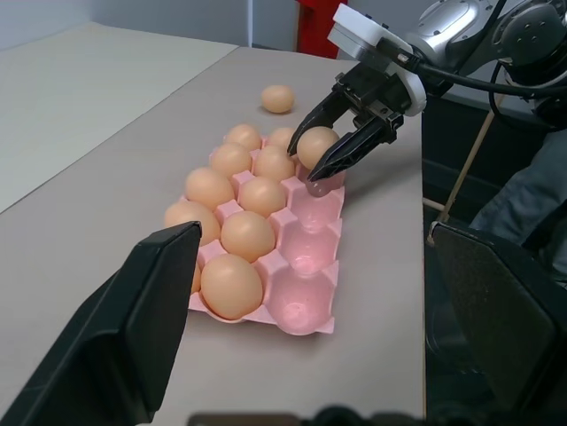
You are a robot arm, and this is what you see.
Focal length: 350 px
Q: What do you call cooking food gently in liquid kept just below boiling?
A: Simmering
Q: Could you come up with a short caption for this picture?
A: Robot gripper placing eggs in a tray
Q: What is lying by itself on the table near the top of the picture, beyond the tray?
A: A light brown egg
Q: Next, the distance between the spot at pixel (66, 235) and the pink carton at (306, 307). Give it in mm. A rough figure will do.
A: 214
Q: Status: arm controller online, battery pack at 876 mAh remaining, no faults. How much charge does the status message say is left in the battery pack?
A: 876 mAh
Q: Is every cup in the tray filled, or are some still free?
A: Some cups along the right side are still empty.
